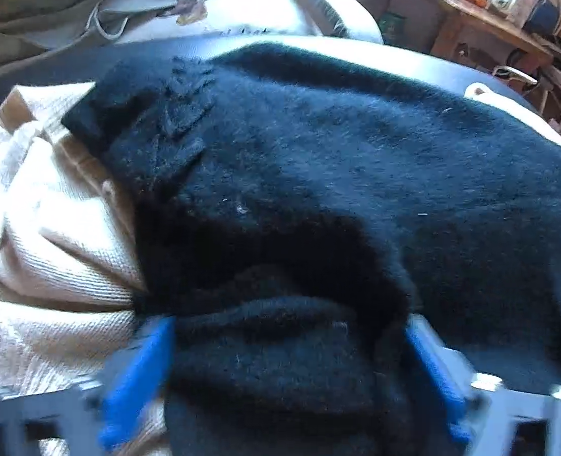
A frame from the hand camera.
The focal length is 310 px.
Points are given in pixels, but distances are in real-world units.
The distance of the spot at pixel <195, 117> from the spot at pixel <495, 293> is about 5.9 inches.
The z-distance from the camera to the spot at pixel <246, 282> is 4.3 inches.
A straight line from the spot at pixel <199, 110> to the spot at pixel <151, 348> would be 4.1 inches long.
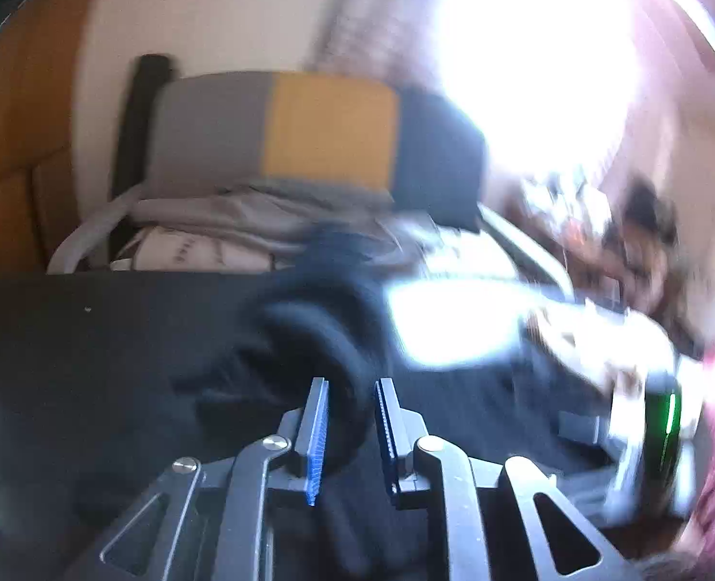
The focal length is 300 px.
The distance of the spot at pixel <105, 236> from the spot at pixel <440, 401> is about 29.9 inches.
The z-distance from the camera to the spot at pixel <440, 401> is 9.3 inches.
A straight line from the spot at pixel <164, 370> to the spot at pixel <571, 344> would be 20.3 inches long.
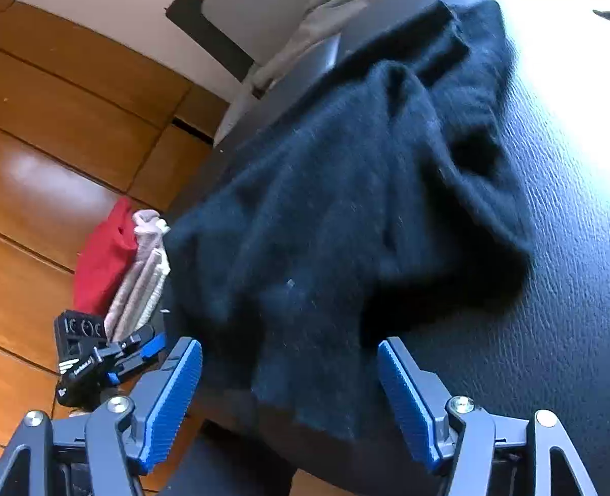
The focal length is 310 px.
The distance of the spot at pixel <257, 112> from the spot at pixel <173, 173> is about 34.0 inches.
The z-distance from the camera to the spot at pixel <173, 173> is 49.3 inches.
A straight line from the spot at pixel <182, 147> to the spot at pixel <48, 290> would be 33.5 inches long.
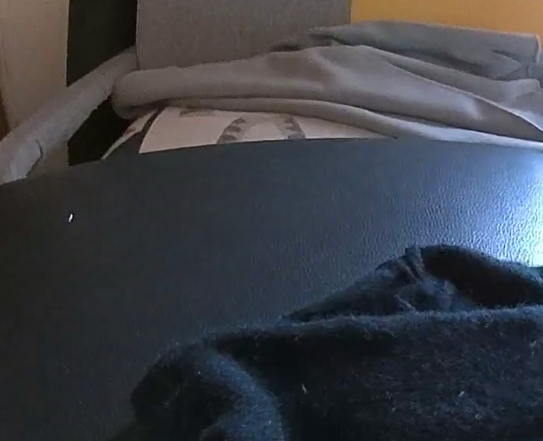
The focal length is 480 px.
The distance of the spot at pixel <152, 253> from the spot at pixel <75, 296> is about 1.8 inches.
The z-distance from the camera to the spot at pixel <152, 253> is 9.6 inches.
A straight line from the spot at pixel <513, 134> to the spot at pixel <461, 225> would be 15.4 inches long.
